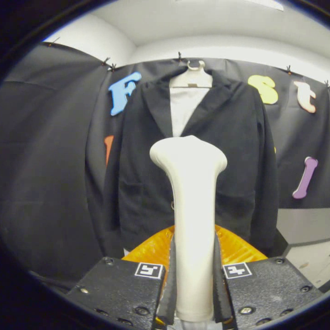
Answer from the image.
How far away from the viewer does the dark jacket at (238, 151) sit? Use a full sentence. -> The dark jacket at (238, 151) appears at a camera distance of 311 mm.
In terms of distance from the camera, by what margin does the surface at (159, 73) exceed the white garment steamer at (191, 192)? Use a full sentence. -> The front-to-back separation from the white garment steamer at (191, 192) back to the surface at (159, 73) is 714 mm.
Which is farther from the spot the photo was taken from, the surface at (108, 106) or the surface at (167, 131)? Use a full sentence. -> Of the pair the surface at (108, 106) and the surface at (167, 131), the one farther out is the surface at (108, 106).
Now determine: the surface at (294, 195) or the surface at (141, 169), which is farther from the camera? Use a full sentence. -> Of the surface at (294, 195) and the surface at (141, 169), the one farther from the camera is the surface at (294, 195).
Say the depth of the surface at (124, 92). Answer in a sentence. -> The distance between the camera and the surface at (124, 92) comes out to 863 mm.
